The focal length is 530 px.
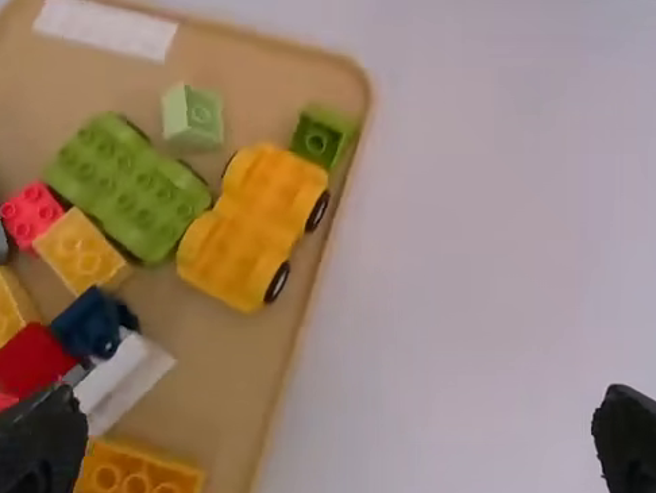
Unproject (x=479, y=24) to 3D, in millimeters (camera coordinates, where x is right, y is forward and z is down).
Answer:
(109, 368, -158)

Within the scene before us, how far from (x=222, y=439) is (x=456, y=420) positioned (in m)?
0.133

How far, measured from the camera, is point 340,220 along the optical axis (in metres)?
0.332

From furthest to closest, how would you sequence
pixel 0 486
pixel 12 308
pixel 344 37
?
pixel 344 37
pixel 12 308
pixel 0 486

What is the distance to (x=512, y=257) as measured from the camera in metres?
0.325

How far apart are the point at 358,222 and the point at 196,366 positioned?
130 mm

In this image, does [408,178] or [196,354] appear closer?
[196,354]

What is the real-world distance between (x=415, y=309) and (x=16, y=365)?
0.221 meters

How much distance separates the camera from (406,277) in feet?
1.060

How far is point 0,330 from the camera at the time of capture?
289 millimetres

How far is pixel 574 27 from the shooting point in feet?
1.201

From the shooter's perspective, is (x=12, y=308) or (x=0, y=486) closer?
(x=0, y=486)

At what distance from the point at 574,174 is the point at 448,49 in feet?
0.399

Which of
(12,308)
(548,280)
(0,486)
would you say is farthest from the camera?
(548,280)

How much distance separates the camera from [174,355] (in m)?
0.310

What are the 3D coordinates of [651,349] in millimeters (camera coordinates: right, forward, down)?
(191, 309, 61)

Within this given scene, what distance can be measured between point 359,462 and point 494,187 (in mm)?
186

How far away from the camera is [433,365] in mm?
310

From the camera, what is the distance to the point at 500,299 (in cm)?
31.9

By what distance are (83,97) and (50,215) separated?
95mm

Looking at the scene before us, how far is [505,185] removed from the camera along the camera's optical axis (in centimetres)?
33.7

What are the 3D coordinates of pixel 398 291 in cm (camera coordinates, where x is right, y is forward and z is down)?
(4.3, 32.1, 2.7)

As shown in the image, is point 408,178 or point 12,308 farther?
point 408,178
